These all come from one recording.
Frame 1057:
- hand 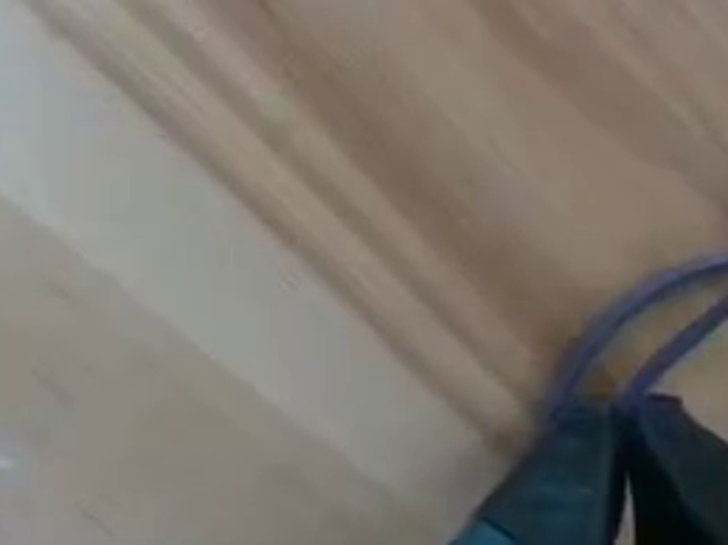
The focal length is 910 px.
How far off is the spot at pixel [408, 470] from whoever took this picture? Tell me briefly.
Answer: Approximately 11 centimeters.
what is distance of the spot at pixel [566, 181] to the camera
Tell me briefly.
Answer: Close to 10 centimeters.
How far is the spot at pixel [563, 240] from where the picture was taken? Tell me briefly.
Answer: About 10 centimeters.
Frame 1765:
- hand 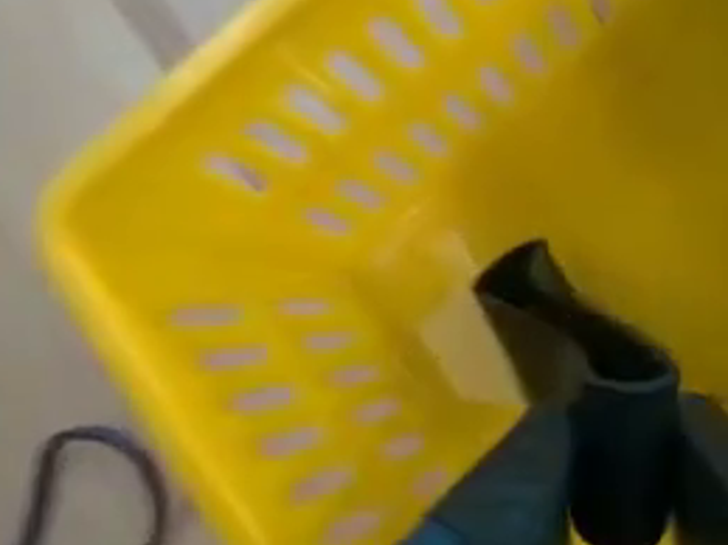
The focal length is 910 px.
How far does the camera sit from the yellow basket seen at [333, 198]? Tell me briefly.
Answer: 15 centimeters, roughly.
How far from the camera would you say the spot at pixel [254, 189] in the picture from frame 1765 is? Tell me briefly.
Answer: Roughly 13 centimeters from the viewpoint.
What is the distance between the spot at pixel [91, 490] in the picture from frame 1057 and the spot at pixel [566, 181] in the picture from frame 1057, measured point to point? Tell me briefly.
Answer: Looks like 6 centimeters.
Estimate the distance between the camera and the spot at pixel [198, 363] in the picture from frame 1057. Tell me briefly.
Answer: 11 centimeters or so.
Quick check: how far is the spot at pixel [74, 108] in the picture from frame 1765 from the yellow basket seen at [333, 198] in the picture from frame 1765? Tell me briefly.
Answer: Around 7 centimeters.
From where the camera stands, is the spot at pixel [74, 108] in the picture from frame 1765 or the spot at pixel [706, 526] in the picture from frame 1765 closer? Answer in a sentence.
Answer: It looks like the spot at pixel [706, 526] in the picture from frame 1765 is nearer.
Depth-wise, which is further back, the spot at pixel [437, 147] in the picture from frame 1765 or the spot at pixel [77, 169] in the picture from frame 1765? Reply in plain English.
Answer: The spot at pixel [437, 147] in the picture from frame 1765, I'd say.
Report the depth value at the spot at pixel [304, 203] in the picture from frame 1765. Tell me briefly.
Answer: Depth: 14 centimeters.
